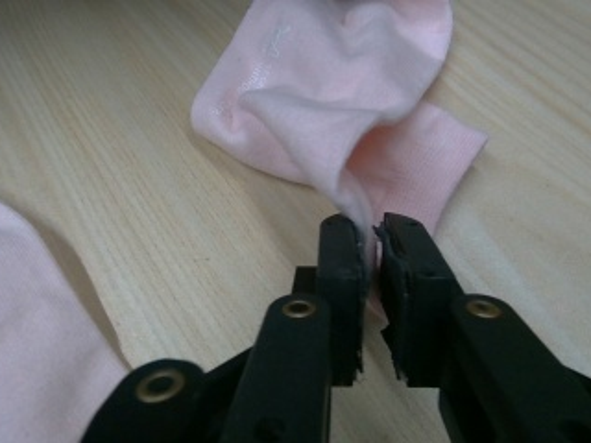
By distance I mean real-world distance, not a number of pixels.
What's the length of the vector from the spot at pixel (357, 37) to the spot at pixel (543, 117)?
approx. 7 centimeters
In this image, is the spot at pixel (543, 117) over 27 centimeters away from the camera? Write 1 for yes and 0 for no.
0
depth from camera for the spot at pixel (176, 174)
approx. 14 centimeters
